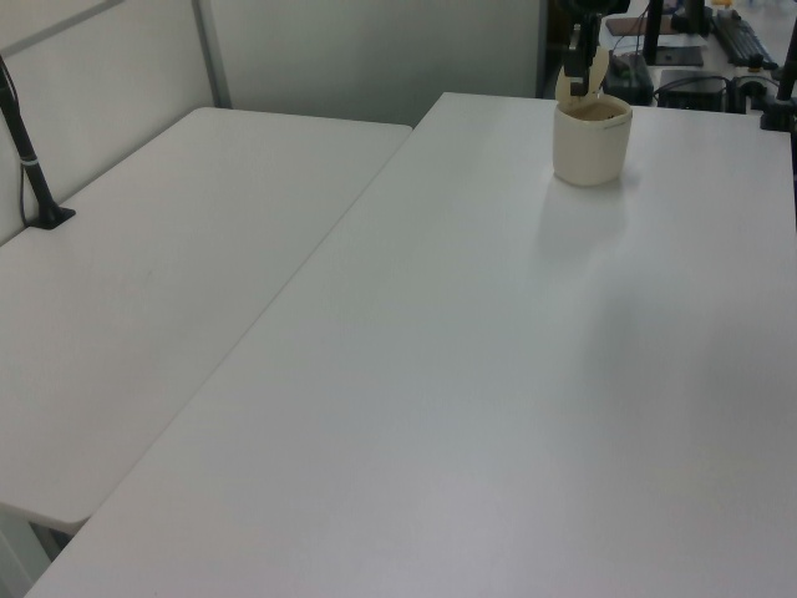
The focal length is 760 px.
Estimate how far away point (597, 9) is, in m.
0.970
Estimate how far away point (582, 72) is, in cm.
102.3
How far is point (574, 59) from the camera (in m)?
0.996
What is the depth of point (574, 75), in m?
1.050
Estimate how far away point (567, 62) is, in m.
1.009
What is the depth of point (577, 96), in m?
1.076
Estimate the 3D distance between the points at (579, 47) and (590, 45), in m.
0.043
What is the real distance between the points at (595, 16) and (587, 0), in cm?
7.1
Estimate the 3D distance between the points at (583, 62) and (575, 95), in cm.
7.2
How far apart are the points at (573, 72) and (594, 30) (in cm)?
6.0
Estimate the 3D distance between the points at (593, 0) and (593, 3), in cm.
0.3
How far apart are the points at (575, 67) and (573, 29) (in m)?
0.056
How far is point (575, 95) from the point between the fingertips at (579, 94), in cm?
1.7
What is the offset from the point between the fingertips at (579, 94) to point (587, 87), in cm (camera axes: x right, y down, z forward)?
0.7, -0.5, -1.5
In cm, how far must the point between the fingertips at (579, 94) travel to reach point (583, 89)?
1.8
